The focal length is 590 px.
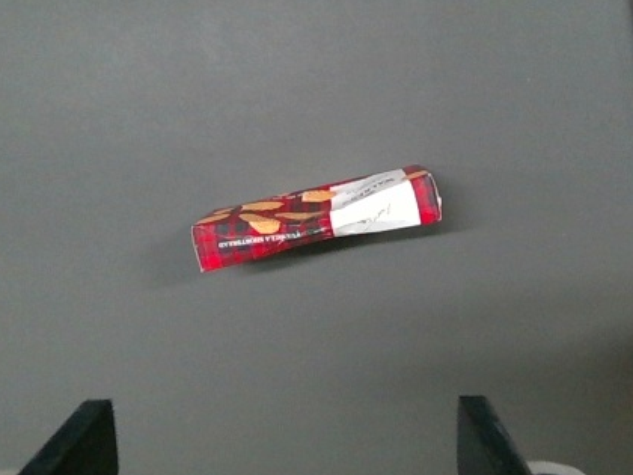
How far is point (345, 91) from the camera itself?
0.575 metres

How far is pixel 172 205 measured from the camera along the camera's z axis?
23.75 inches

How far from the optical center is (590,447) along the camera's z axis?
61.4 cm

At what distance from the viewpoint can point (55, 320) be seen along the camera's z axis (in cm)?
63.0

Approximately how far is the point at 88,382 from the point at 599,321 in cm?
54.1

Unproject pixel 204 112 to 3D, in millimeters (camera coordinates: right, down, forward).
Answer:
(-113, -127, 587)

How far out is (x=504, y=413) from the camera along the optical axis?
0.614 m

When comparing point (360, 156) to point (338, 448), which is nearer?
point (360, 156)

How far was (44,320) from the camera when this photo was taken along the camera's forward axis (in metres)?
0.631

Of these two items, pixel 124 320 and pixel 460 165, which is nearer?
pixel 460 165

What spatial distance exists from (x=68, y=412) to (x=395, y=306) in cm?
37.3

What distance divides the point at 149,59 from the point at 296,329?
0.313m

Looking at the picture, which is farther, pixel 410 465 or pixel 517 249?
pixel 410 465

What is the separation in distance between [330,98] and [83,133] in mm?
256

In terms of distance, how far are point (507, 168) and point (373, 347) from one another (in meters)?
0.228

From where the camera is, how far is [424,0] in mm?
558

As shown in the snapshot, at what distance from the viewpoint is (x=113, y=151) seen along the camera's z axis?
0.599m

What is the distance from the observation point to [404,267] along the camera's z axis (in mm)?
598

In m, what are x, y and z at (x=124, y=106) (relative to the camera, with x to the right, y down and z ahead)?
(-0.195, -0.134, 0.591)

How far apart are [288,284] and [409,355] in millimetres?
145

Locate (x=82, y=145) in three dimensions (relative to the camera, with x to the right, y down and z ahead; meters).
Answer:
(-0.241, -0.095, 0.600)
